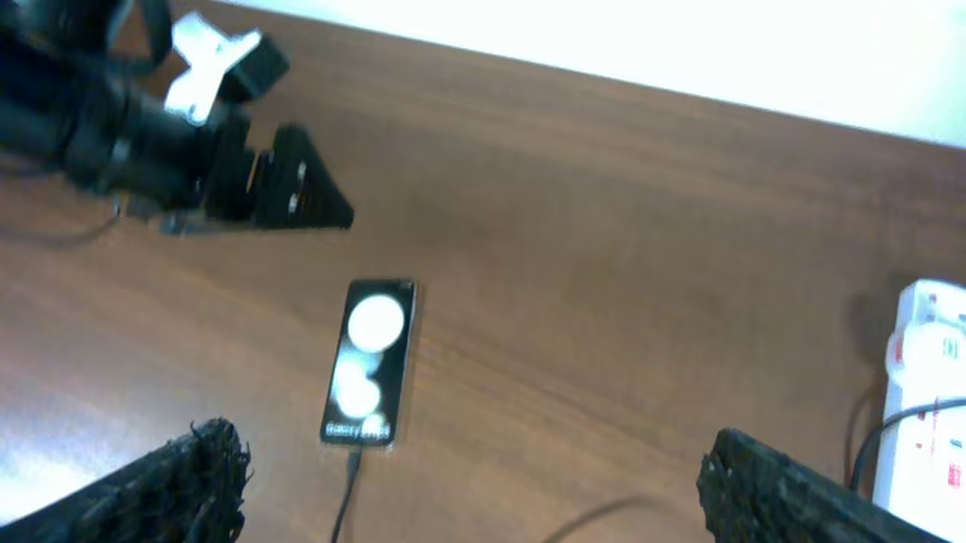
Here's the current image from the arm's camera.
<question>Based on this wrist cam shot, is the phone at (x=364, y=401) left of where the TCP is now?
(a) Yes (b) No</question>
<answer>a</answer>
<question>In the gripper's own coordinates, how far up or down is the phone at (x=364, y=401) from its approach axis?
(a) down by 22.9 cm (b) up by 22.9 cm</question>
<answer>a</answer>
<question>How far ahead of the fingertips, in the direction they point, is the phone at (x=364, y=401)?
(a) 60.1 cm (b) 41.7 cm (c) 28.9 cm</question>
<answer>c</answer>
